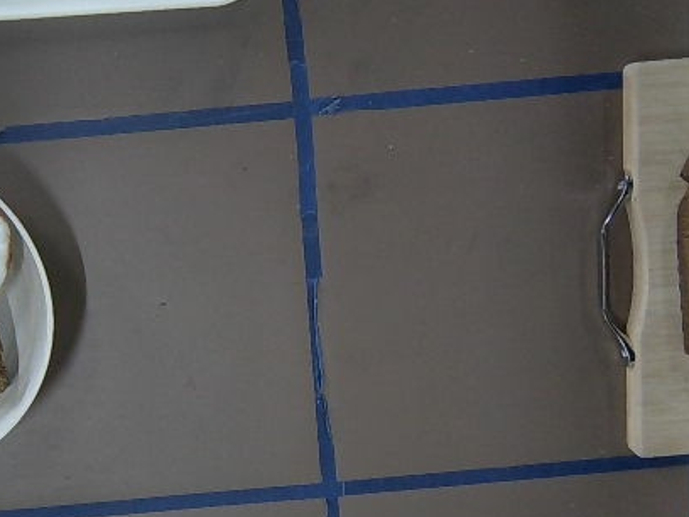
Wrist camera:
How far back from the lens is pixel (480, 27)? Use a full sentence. Pixel (480, 27) is at a depth of 463 millimeters.
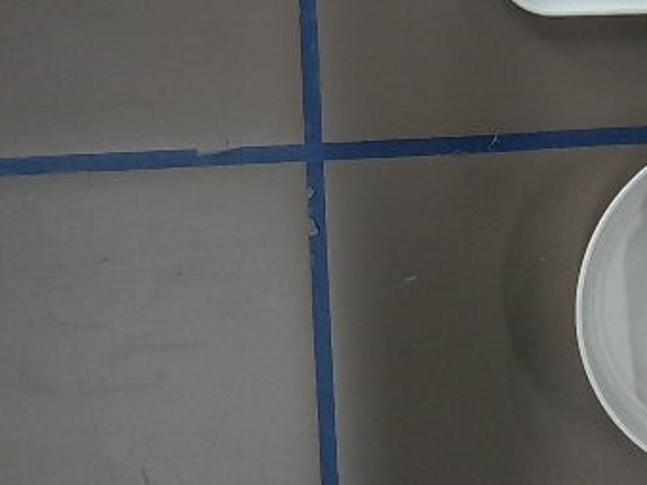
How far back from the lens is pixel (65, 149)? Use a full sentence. Pixel (65, 149) is at a depth of 491 millimeters.
